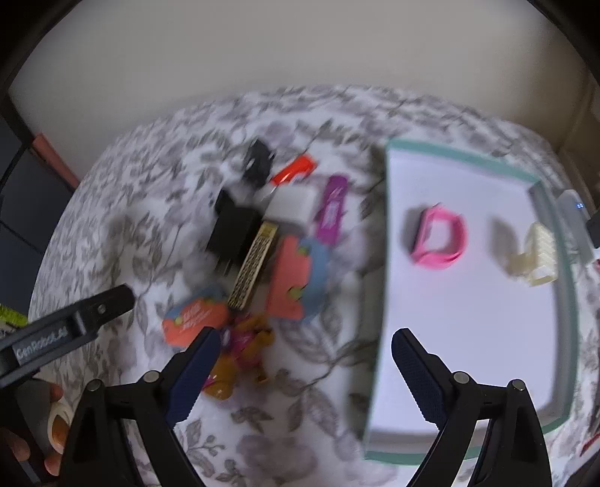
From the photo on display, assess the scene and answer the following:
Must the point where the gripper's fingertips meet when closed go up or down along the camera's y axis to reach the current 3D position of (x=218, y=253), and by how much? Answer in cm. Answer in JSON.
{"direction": "up", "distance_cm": 4.6}

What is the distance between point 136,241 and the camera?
25.7 cm

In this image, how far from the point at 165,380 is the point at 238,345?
0.316ft

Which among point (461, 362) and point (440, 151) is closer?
point (461, 362)

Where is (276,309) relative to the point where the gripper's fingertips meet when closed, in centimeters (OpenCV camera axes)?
(-2.2, -0.2, 4.0)

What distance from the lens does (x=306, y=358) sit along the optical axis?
170mm

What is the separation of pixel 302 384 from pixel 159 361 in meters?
0.148

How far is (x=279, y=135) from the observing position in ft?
0.931

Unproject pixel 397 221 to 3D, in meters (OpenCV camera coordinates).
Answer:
(0.087, -0.040, 0.201)

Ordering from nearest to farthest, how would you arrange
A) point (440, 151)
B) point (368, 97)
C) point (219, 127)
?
point (440, 151), point (368, 97), point (219, 127)

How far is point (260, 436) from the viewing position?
0.482ft

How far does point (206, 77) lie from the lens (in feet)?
1.175

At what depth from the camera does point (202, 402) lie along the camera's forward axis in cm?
16.4

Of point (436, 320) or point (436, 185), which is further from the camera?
point (436, 185)

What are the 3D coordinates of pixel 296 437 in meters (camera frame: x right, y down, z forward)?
(-0.006, 0.136, 0.143)

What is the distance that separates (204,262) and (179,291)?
0.041m

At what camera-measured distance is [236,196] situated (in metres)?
0.251

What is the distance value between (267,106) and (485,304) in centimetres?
42.5

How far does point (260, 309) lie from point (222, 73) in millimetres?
499

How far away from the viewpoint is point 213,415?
0.519 feet

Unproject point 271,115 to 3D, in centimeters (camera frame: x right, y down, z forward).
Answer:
(-5.4, -24.3, 31.8)

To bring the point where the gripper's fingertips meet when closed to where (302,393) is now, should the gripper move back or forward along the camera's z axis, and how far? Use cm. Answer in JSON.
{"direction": "forward", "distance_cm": 2.9}

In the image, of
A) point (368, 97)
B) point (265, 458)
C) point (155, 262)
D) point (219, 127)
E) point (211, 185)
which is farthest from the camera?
point (219, 127)

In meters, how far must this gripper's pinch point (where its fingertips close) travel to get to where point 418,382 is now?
0.070

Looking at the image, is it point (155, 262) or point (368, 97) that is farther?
point (368, 97)

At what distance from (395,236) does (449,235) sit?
0.179 ft

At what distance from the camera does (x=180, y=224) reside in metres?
0.251
